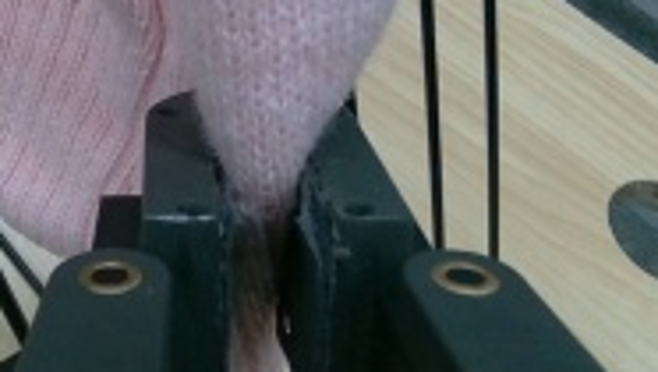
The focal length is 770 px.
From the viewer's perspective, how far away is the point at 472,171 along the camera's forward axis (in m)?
0.347

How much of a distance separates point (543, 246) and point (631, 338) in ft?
0.146

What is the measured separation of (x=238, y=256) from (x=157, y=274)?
25mm

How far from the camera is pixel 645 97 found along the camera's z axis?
0.396 m

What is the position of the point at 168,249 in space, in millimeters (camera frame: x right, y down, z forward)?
(-17, 7, 79)

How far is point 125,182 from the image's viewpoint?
5.38 inches

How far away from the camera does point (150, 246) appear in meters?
0.078

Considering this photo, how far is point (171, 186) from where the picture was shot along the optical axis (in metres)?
0.084

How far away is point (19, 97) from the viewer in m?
0.135

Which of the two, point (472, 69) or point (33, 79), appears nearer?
point (33, 79)

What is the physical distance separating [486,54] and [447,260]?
0.316 metres

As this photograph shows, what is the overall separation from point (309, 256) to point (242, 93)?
0.019 m

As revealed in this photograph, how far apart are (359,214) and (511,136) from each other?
291 mm

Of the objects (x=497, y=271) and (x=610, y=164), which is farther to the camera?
(x=610, y=164)

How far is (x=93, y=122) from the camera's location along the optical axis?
0.437 ft

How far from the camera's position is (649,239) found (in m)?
0.358

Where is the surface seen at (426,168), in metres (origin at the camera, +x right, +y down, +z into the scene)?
(0.039, -0.008, 0.342)

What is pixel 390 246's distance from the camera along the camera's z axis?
81 millimetres

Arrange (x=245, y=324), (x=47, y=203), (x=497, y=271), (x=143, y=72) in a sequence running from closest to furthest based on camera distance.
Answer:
(x=497, y=271) < (x=245, y=324) < (x=143, y=72) < (x=47, y=203)

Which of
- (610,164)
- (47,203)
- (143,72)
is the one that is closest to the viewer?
(143,72)

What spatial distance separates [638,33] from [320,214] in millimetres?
1340

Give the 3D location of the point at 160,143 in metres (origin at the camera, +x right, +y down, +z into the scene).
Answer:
(-0.021, -0.005, 0.093)

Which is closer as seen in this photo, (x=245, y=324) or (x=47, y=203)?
(x=245, y=324)
